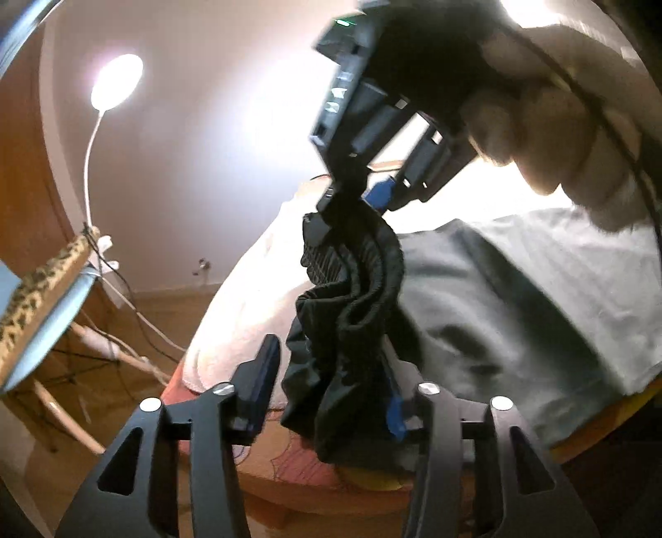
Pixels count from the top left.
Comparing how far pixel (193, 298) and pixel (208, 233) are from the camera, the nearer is pixel (208, 233).
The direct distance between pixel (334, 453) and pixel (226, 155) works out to 69.6 centimetres.
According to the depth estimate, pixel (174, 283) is 88.4 centimetres from the camera.
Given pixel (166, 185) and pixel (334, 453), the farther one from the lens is pixel (166, 185).
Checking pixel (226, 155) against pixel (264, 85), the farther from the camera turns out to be pixel (226, 155).
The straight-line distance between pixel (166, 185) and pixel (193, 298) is 42.8 centimetres.
